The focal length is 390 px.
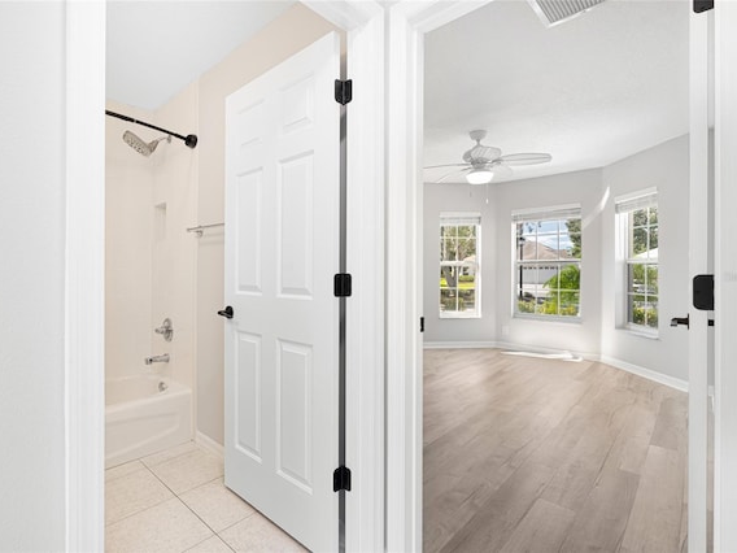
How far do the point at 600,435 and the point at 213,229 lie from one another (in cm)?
304

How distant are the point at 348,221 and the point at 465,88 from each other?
88.4 inches

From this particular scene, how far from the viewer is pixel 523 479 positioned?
219 centimetres

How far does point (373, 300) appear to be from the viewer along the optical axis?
4.69 ft

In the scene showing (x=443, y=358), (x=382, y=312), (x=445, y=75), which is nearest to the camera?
(x=382, y=312)

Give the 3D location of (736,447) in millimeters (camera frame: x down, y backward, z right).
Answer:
(359, -840, 771)

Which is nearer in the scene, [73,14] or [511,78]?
[73,14]

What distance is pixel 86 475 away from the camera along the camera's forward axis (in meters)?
0.71

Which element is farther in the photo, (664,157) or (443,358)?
(443,358)

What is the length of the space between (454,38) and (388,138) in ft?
4.81

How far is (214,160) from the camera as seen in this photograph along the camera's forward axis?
2447 mm

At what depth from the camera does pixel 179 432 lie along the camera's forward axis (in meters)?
2.54

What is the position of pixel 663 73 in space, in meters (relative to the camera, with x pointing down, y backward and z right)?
(-1.49, -2.91, 2.16)

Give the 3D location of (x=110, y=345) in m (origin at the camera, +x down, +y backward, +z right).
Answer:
(0.53, -2.90, -1.98)

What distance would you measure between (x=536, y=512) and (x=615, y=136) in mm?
3893

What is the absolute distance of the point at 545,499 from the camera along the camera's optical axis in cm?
201

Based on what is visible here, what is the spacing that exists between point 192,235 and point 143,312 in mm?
954

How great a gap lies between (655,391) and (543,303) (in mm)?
2036

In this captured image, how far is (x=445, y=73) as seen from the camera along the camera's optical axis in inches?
113

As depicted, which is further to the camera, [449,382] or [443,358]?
[443,358]

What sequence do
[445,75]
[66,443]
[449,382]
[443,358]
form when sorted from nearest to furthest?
[66,443], [445,75], [449,382], [443,358]

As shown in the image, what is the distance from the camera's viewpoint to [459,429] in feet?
9.50

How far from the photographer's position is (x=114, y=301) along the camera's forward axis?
2.95 meters
